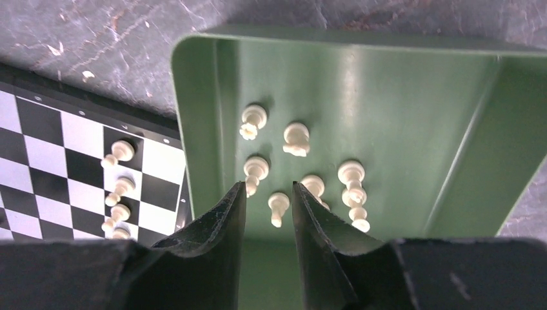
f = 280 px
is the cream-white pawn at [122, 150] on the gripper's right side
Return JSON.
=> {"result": false}
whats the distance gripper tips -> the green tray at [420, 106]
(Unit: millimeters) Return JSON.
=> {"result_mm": 117}
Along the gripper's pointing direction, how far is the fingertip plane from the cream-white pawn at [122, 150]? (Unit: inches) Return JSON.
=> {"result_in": 2.0}
